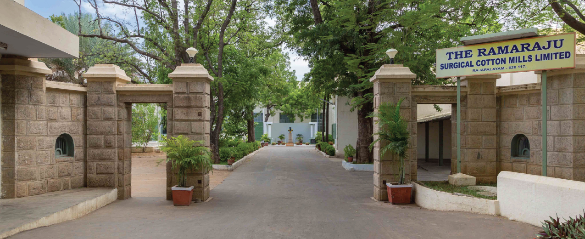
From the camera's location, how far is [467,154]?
363 inches

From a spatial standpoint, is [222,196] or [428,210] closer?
[428,210]

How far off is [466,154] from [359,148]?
8.04 metres

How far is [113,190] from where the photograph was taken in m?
8.64

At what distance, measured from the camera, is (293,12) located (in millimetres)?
17891

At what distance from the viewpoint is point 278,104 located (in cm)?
3966

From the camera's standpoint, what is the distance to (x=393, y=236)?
5.79 m

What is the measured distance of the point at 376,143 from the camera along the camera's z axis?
9.21 meters

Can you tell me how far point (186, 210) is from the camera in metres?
7.79

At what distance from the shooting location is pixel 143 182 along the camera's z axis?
12.9 meters

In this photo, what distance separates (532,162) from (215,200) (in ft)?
26.9

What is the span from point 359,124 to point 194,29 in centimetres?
928

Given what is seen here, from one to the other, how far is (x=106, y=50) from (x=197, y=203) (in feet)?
49.4

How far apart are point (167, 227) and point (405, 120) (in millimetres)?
6181

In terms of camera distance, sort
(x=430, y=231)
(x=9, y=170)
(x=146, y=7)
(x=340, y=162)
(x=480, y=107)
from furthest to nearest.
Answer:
(x=340, y=162) > (x=146, y=7) > (x=480, y=107) > (x=9, y=170) > (x=430, y=231)

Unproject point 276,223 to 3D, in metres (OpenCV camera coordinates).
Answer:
(-0.31, 2.04, 6.75)

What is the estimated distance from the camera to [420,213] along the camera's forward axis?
7480 mm

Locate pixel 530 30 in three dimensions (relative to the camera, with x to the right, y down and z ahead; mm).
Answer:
(5183, -1932, 7441)

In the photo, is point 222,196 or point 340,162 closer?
point 222,196

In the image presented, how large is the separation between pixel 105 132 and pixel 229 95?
10919mm

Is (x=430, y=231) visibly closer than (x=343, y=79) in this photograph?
Yes

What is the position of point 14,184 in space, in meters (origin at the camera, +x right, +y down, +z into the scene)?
(-6.17, 1.45, 7.61)

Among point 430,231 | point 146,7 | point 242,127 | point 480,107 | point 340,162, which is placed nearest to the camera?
point 430,231
